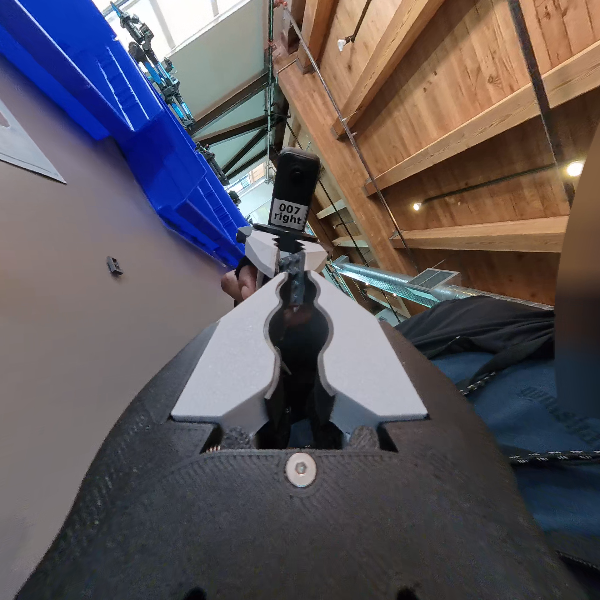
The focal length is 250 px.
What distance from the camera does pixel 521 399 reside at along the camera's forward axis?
0.731ft

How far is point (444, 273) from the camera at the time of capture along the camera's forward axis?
3.599 meters

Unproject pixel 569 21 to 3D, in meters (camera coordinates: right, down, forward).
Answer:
(1.812, -1.878, 1.695)

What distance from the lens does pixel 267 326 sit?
0.094 meters

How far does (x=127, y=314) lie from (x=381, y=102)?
4677 mm

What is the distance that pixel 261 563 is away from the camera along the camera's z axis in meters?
0.039

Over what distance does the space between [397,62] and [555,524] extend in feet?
13.710

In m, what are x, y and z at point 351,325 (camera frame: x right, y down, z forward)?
(0.019, 0.009, 0.093)

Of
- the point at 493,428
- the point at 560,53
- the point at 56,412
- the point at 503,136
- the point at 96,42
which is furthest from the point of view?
the point at 503,136

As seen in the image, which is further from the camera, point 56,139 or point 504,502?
point 56,139

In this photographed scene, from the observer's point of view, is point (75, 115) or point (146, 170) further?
point (146, 170)

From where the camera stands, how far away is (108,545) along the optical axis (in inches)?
1.63

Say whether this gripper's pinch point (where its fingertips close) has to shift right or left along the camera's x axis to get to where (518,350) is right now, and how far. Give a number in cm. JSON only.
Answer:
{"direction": "right", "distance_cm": 21.5}

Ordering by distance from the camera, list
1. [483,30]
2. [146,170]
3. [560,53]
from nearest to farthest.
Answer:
[146,170] < [560,53] < [483,30]

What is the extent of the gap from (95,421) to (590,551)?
27.4 cm

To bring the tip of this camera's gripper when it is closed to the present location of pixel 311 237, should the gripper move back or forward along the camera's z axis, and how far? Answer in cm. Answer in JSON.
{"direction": "forward", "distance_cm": 11.3}

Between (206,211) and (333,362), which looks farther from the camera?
(206,211)

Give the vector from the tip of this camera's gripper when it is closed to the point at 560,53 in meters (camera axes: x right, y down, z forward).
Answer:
(1.880, -1.763, 1.663)

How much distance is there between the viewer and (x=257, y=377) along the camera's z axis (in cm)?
7.4

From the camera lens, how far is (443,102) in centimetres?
280.8

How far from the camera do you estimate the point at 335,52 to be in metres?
3.871

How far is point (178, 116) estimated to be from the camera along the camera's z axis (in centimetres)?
234.2

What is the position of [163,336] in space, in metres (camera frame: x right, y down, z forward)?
(-0.118, 0.031, 0.217)

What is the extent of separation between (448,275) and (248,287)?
3.887 meters

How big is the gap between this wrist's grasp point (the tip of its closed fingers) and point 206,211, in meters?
0.529

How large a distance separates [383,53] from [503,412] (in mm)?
3882

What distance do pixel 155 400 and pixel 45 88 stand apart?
1.410 ft
